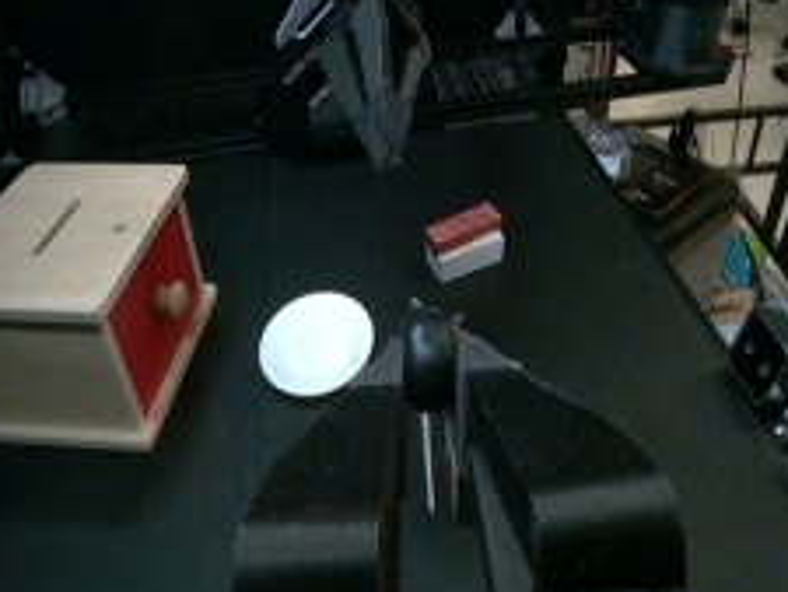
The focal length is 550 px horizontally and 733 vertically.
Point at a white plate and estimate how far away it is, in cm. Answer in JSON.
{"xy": [320, 341], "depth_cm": 48.0}
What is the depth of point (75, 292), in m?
0.363
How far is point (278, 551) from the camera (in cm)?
7.2
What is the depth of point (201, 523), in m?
0.377
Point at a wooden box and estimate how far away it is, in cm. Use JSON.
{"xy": [92, 306], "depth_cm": 35.4}
